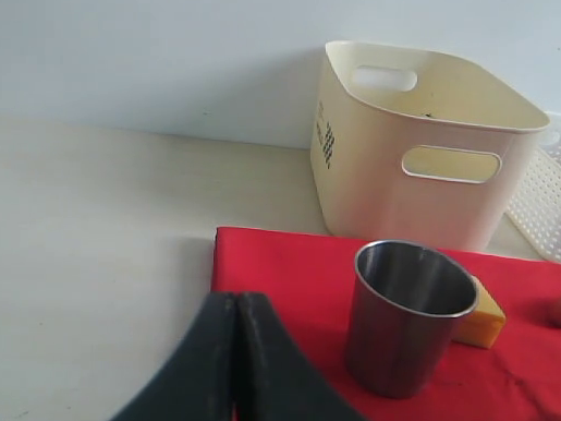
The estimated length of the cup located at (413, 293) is 4 inches.
